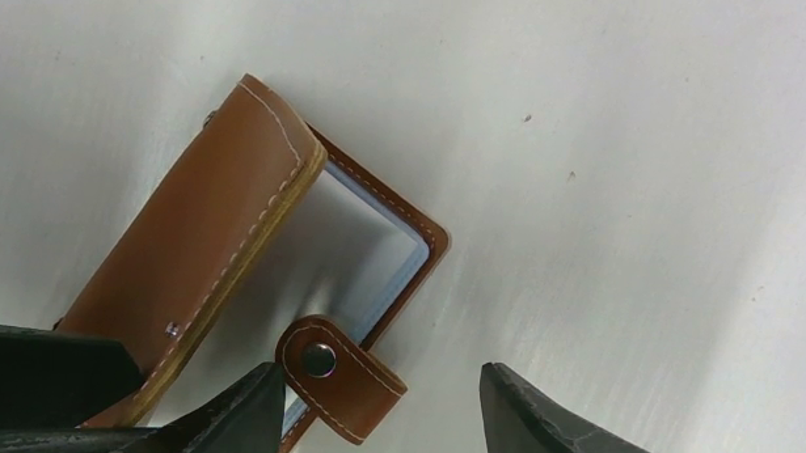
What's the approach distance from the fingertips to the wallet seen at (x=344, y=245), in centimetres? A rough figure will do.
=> about 4 cm
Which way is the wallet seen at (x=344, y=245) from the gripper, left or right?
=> left
